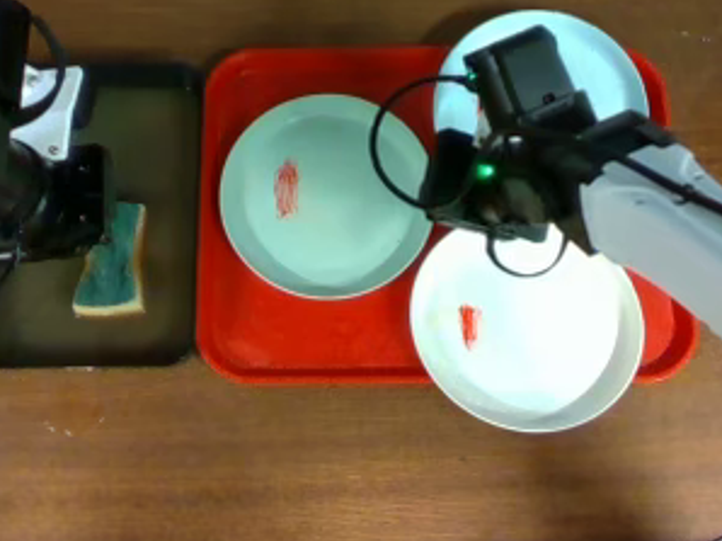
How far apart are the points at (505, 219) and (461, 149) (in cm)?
6.3
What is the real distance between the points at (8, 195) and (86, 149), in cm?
8.2
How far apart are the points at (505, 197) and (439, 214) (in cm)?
6.1
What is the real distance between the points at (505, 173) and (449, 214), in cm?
6.7
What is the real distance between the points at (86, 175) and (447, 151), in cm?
26.7
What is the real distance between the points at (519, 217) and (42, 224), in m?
0.324
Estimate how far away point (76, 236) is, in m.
0.681
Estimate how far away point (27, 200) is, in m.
0.642
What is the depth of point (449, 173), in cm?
80.9
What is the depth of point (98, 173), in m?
0.689
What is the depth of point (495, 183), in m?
0.770
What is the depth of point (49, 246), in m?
0.683
